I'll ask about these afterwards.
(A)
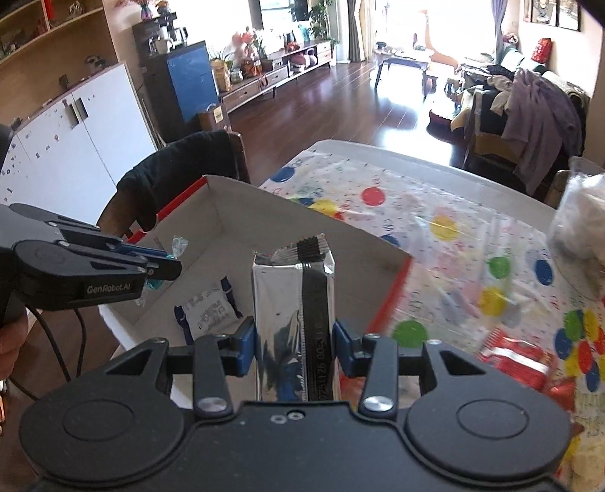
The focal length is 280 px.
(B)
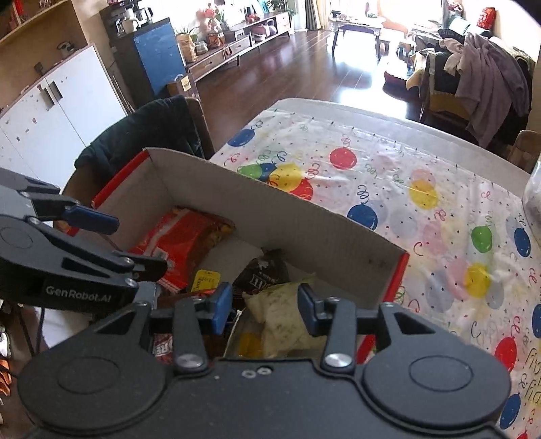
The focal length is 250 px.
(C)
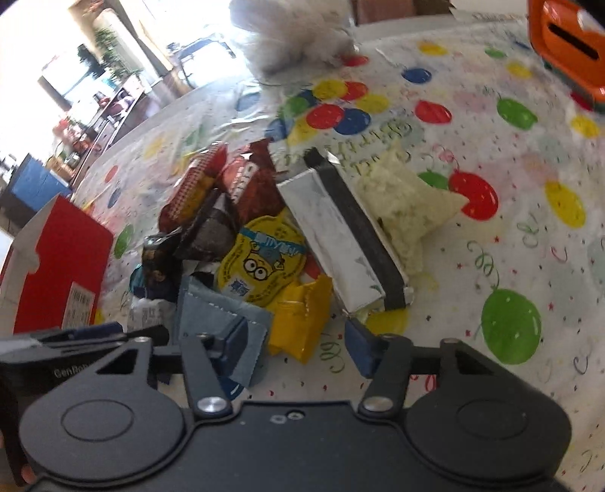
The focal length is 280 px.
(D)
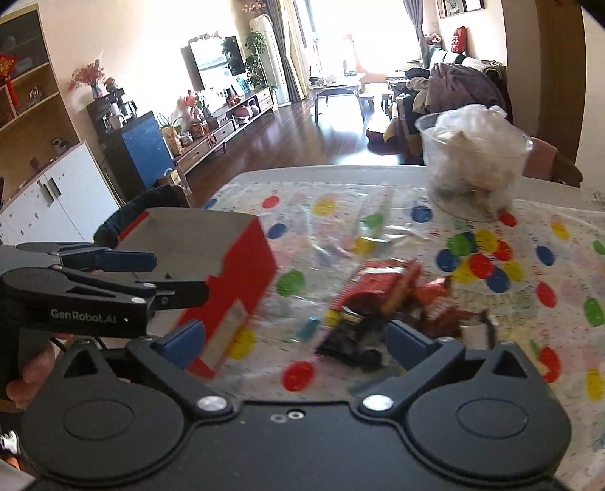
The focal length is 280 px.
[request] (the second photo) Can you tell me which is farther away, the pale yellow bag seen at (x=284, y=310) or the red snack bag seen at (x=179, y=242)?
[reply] The red snack bag.
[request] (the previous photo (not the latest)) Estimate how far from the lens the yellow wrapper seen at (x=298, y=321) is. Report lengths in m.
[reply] 0.160 metres.
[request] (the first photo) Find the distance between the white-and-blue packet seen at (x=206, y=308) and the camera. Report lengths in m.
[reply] 0.325 metres.
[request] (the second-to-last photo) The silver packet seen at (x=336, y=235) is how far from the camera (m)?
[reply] 0.174 metres.
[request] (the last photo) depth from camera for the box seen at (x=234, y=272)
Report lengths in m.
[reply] 0.356 metres.
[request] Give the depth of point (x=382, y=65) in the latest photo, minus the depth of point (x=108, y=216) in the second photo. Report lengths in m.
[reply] 3.399 metres.
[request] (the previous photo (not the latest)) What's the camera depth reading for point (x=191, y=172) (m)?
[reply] 0.237 metres.
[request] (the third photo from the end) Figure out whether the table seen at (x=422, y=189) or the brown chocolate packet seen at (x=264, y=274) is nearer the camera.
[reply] The brown chocolate packet.
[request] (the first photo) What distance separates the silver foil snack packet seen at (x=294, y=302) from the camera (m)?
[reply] 0.119 metres.
